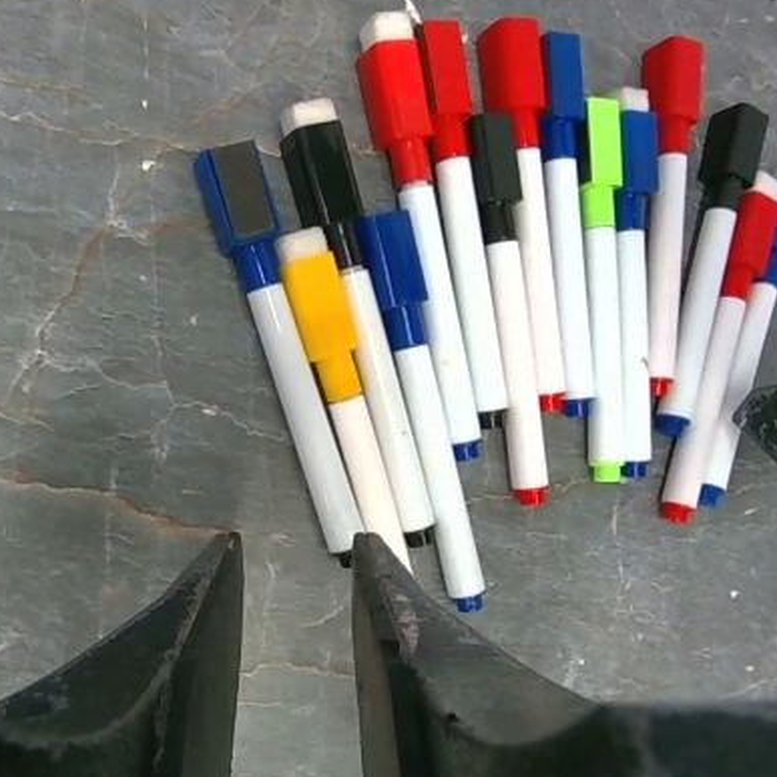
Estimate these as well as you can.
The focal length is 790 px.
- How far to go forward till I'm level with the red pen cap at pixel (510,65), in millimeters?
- 129 mm.
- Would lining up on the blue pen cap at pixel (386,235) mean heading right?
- Yes.
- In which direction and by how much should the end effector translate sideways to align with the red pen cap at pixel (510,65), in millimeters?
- Right 57 mm.
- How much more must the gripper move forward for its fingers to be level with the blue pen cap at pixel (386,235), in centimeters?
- 8.2 cm.
